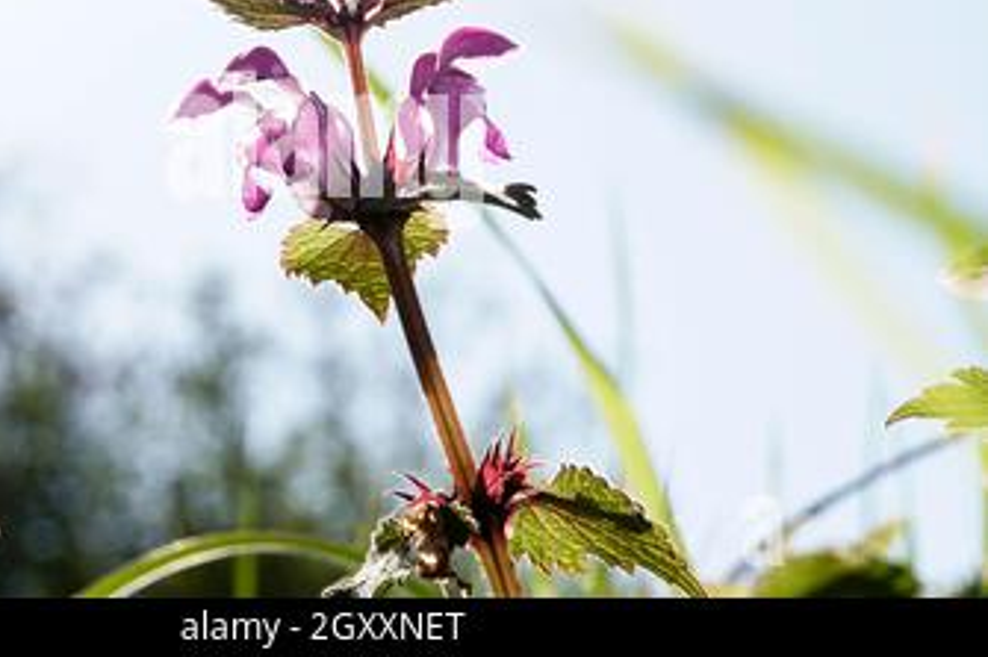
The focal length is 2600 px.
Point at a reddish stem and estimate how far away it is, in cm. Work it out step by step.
Location: (440, 402)
Edge pixels: (381, 225), (508, 596)
Size in the image = sqrt((508 - 381)**2 + (596 - 225)**2) = 392 px
Actual size ~ 4.9 cm
Depth = focal length * actual size / size in the image = 2600 * 4.9 / 392 = 32.5 cm
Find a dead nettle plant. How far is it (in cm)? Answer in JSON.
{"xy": [402, 231], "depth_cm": 34.4}
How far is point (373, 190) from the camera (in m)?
0.34
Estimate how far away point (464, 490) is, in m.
0.33
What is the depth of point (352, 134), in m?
0.35
